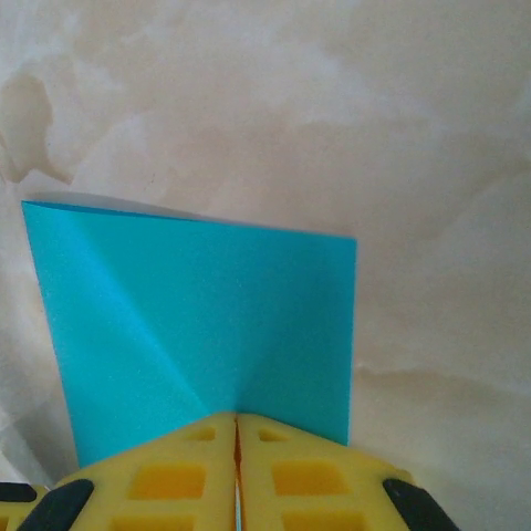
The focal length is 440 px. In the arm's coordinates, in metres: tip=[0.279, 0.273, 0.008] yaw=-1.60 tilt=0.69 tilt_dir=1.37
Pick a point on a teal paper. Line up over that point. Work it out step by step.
Teal paper: pixel (184, 321)
Going straight down, the gripper lands at: (242, 434)
Error right in the image ≈ -0.015 m
Error up in the image ≈ 0.024 m
Image right, in the arm's axes = (cos(yaw), sin(yaw)) = (cos(-1.60), sin(-1.60)) = (-0.029, -1.000)
Image up, in the arm's axes = (-sin(yaw), cos(yaw)) = (1.000, -0.029)
Move = error right * image right + error up * image up = -0.015 * (-0.029, -1.000) + 0.024 * (1.000, -0.029) = (0.024, 0.014) m
New position = tip + move = (0.279, 0.273) + (0.024, 0.014) = (0.303, 0.287) m
Distance to move = sqrt(0.024^2 + 0.014^2) = 0.028 m
Already lined up (within 0.02 m)? 0.028 >= 0.02, so no
